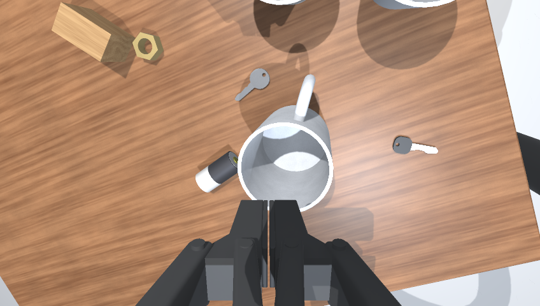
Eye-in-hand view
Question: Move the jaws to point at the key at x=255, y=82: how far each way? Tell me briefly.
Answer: Jog 1.5 cm left and 3.3 cm up.

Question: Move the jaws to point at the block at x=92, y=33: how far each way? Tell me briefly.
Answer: Jog 17.5 cm left and 8.2 cm up.

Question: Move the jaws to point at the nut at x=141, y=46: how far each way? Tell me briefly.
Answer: Jog 14.0 cm left and 7.0 cm up.

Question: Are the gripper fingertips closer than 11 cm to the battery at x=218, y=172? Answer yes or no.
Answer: no

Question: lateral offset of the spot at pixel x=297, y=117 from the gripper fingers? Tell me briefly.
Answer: 2.4 cm right, approximately.

